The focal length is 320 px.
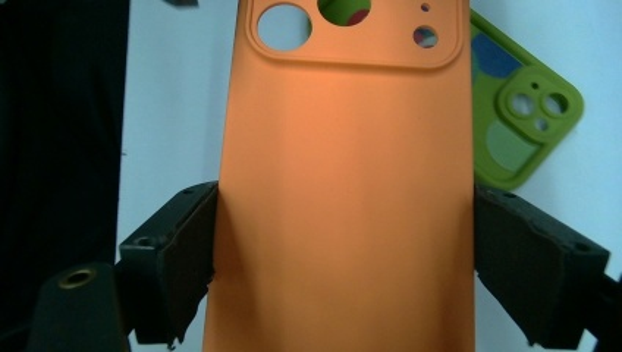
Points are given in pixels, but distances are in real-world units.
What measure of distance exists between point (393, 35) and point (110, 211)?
246 mm

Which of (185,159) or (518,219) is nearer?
(518,219)

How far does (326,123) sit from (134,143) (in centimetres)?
14.0

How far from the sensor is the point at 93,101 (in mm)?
248

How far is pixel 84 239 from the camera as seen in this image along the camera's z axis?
0.237 meters

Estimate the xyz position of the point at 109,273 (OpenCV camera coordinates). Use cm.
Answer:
(-3.5, 1.7, 5.5)

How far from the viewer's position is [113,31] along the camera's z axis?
0.254m

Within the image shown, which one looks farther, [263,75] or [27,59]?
[27,59]

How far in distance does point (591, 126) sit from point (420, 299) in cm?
17.9

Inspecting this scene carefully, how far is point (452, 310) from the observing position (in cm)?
7.8

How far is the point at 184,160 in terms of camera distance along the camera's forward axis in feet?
0.580

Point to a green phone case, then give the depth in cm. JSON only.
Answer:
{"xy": [521, 125], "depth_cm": 16.8}

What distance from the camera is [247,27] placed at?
88 mm

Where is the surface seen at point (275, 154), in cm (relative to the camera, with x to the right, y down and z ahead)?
(-0.9, -0.6, 8.4)

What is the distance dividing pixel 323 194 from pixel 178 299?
40mm

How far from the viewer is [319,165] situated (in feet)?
0.272

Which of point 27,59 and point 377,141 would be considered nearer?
point 377,141

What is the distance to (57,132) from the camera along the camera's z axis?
234mm
